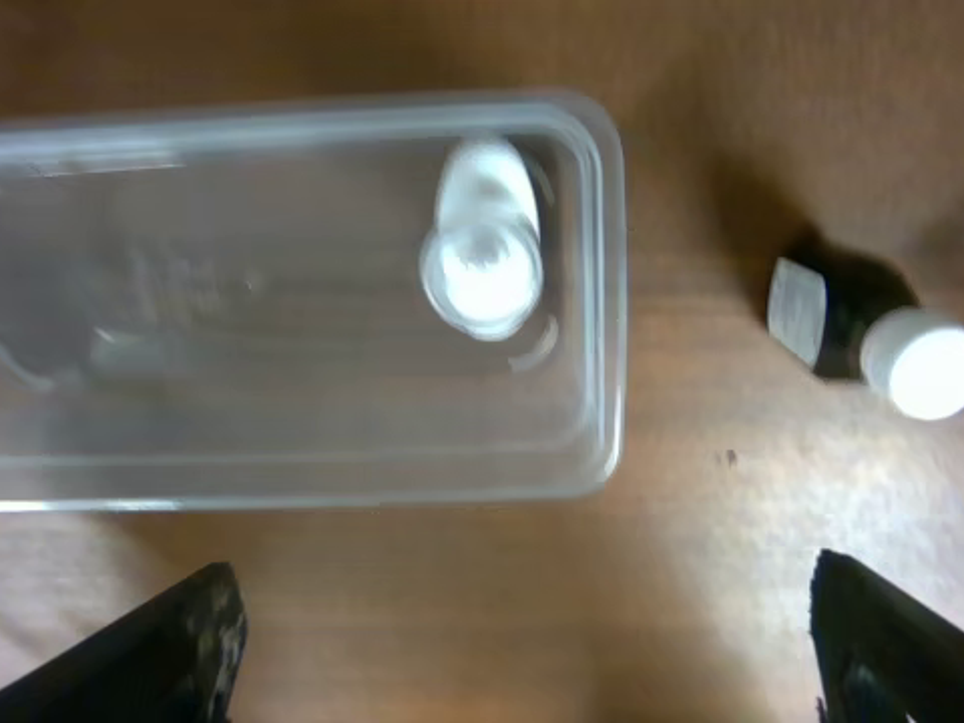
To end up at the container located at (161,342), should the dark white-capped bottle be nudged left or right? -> left
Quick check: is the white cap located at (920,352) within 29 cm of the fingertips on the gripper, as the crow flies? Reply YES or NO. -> YES
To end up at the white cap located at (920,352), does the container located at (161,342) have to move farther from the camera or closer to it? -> closer
